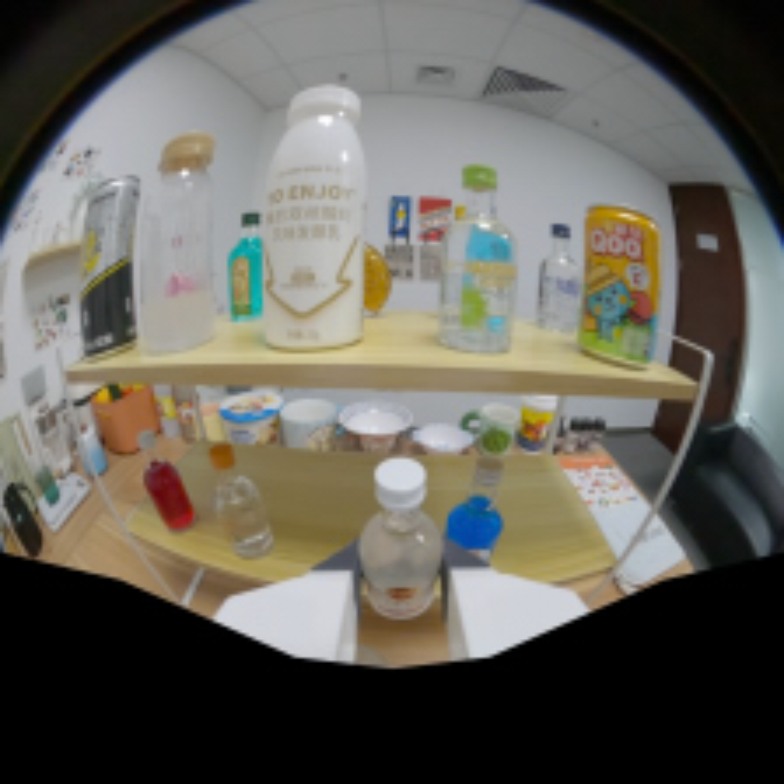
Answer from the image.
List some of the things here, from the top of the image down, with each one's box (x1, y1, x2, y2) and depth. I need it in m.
- white plastic bottle: [262, 84, 368, 350]; 0.107 m
- bottle with tan cap: [140, 133, 217, 354]; 0.125 m
- clear bottle with green cap: [438, 164, 518, 354]; 0.127 m
- orange drink can: [578, 206, 662, 368]; 0.123 m
- blue liquid bottle: [228, 214, 262, 322]; 0.220 m
- white plastic bottle: [539, 224, 581, 332]; 0.213 m
- white plastic bottle: [154, 385, 182, 438]; 0.600 m
- white bowl: [340, 402, 413, 452]; 0.637 m
- white bowl: [413, 424, 472, 455]; 0.661 m
- red liquid bottle: [136, 430, 196, 532]; 0.194 m
- clear bottle with orange cap: [210, 444, 273, 556]; 0.186 m
- blue liquid bottle: [444, 458, 504, 564]; 0.183 m

